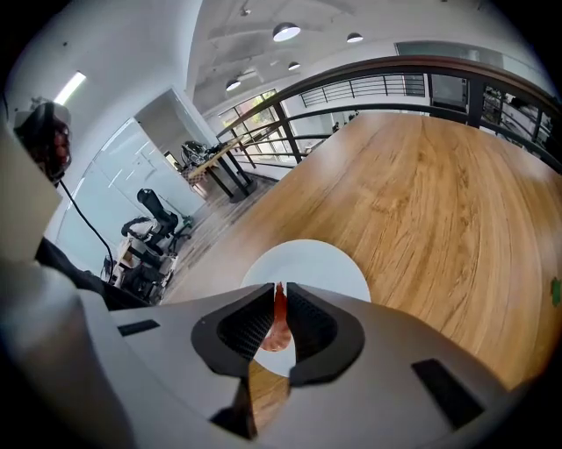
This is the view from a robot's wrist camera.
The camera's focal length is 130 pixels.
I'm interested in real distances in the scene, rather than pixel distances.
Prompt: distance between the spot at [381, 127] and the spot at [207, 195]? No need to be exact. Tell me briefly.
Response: approx 3.1 m

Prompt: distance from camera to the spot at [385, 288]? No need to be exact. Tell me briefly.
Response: The depth is 0.1 m.

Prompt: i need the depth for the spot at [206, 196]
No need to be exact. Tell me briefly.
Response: About 2.7 m from the camera.

